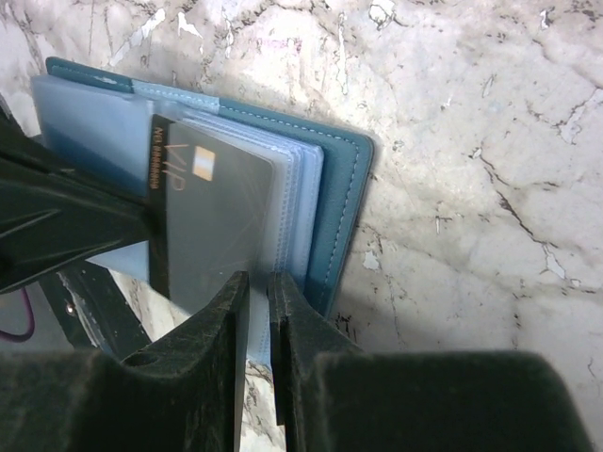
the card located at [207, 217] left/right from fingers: left 0.8 in
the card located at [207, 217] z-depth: 6.2 in
